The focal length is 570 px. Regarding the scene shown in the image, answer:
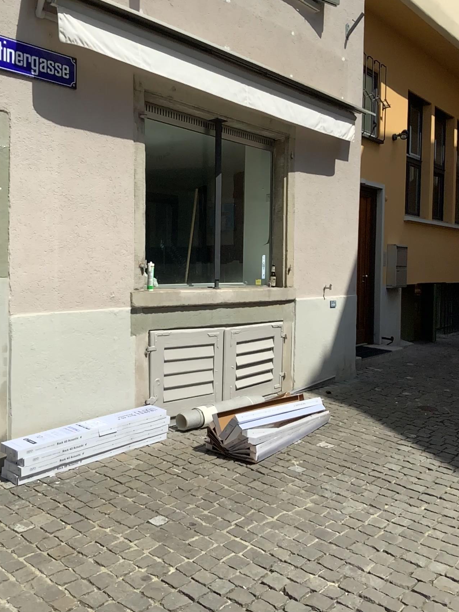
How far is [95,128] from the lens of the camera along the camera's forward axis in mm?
4069

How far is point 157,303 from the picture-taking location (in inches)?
182

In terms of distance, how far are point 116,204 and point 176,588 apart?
2.68 m

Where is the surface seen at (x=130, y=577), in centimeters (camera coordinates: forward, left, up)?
(258, 44, -121)

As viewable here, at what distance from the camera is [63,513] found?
10.3 ft

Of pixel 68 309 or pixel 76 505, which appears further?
pixel 68 309

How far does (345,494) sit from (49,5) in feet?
12.0

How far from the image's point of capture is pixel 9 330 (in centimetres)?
367

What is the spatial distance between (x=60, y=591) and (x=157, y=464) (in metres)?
1.45

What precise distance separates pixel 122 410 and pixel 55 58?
99.3 inches

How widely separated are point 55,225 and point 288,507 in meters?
2.35

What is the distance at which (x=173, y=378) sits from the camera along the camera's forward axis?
484cm

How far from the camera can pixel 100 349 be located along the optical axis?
421 cm

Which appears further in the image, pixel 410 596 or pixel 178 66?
pixel 178 66

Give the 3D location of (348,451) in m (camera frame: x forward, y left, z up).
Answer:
(4.26, -0.88, -1.07)

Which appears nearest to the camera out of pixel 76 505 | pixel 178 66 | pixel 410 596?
pixel 410 596

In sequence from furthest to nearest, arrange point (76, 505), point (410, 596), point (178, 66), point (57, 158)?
point (178, 66) > point (57, 158) > point (76, 505) > point (410, 596)

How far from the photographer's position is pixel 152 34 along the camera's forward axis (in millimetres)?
4164

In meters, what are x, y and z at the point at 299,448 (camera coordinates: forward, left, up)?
(4.31, -0.52, -1.06)

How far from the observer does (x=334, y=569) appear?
2743mm

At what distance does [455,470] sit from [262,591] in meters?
2.06

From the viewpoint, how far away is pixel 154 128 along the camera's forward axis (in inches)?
188

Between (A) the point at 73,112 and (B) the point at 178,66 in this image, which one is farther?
(B) the point at 178,66
